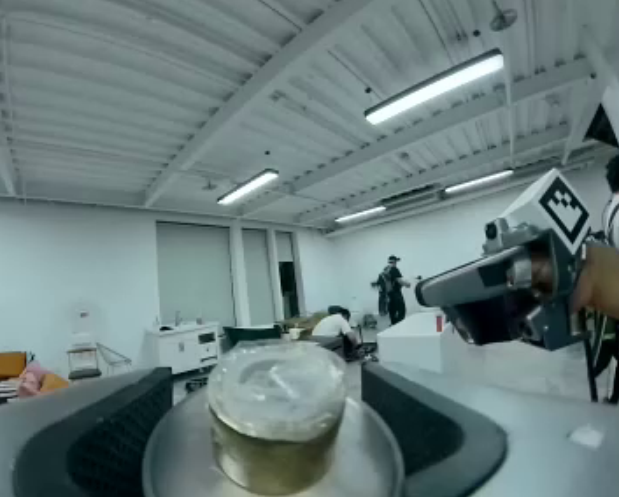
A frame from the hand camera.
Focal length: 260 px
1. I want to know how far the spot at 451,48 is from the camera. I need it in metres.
1.83 m
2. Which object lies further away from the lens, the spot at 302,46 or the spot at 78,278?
the spot at 78,278
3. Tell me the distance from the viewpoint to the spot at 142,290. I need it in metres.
3.64 m
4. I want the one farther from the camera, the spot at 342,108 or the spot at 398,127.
the spot at 398,127
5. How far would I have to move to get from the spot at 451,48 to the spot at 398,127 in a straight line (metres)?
1.31 m
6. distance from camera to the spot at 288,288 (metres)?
6.24 m
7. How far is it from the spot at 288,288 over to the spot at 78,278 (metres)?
4.35 m
